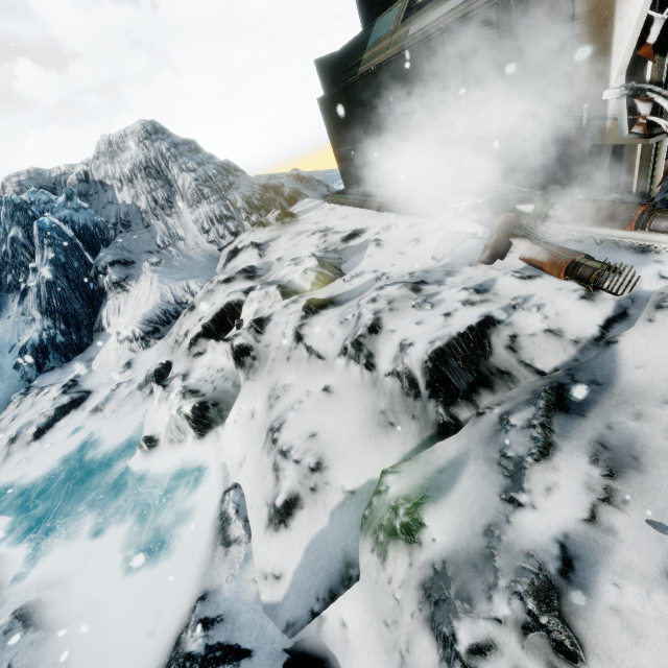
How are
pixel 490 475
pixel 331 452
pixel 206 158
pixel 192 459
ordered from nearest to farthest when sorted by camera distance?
pixel 490 475 → pixel 331 452 → pixel 192 459 → pixel 206 158

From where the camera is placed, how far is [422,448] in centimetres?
323

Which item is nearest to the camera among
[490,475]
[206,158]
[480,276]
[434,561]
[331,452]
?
[434,561]

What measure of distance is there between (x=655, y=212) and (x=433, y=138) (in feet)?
14.4

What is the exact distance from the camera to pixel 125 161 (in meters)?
13.3

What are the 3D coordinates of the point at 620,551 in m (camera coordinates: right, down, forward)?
(1.59, 1.21, 1.86)

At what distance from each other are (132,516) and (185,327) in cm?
435

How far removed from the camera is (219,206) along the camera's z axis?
12.5 meters

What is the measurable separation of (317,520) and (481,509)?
1596mm

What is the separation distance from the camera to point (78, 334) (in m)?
10.5

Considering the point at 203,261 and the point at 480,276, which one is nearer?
the point at 480,276

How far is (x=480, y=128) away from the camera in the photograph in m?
5.69

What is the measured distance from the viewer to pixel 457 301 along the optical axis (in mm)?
3832

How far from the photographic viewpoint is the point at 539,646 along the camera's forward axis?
167cm

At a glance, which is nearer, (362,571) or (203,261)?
(362,571)

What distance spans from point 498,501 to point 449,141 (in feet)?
21.2

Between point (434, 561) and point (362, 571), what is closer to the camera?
point (434, 561)

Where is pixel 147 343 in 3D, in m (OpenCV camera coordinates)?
(-5.02, 0.27, 9.00)

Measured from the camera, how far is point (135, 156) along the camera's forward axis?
12.9m

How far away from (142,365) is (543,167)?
9.33m

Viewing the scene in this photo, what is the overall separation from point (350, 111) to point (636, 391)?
921 centimetres

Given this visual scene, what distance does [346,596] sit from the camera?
2818mm

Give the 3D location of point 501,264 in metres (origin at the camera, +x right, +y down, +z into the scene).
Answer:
(2.26, -0.94, 4.52)
